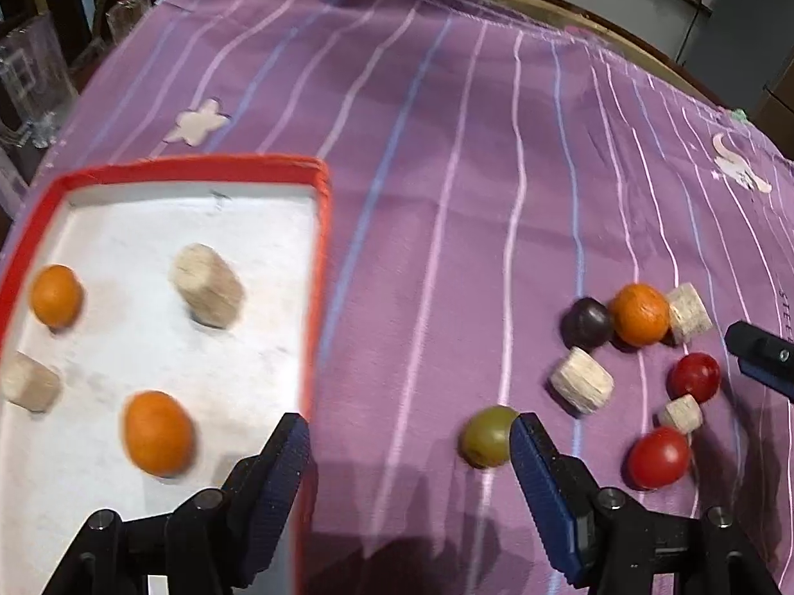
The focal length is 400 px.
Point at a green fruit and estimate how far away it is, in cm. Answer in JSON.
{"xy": [486, 436], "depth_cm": 15.7}
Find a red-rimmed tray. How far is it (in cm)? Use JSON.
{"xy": [187, 167], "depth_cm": 19.2}
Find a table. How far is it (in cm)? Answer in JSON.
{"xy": [445, 155], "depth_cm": 24.5}
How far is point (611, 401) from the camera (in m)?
0.19
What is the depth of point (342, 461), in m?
0.16
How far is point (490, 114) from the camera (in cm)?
28.2
